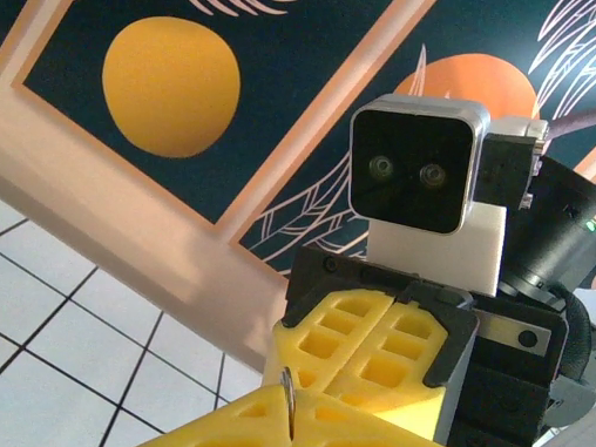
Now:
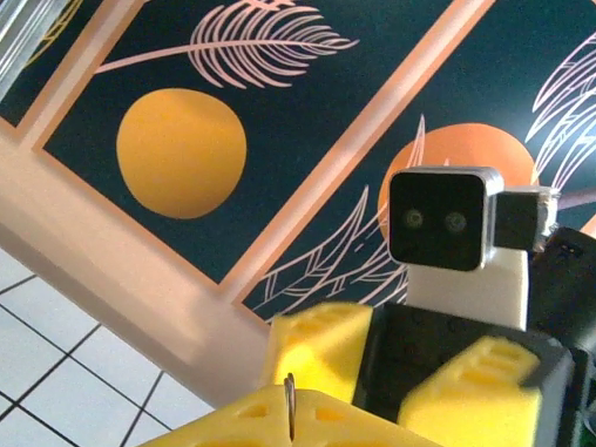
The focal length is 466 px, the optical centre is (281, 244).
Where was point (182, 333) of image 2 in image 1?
[179, 274]
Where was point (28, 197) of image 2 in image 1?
[12, 137]
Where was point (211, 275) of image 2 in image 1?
[207, 215]
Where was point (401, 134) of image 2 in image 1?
[402, 65]
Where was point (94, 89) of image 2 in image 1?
[74, 18]
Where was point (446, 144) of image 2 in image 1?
[447, 77]
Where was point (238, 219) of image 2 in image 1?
[233, 158]
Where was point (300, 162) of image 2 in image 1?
[297, 96]
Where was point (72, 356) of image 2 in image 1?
[72, 299]
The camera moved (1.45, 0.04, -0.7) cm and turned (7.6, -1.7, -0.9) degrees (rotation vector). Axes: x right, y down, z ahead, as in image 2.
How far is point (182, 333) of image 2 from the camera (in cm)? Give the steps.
Same point in image 1: (179, 274)
Lens distortion: small
With the camera's turn undone = (179, 274) rotated by (-7.6, 1.7, 0.9) degrees = (191, 335)
Shift in x = 191 − 182 = 9 px, too small to triangulate
Depth ≈ 68.6 cm
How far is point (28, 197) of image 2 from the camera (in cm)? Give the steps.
Same point in image 1: (12, 137)
Lens distortion: small
With the camera's turn undone = (12, 137) rotated by (-7.6, 1.7, 0.9) degrees = (37, 198)
Shift in x = 37 − 28 = 9 px, too small to triangulate
Depth ≈ 64.6 cm
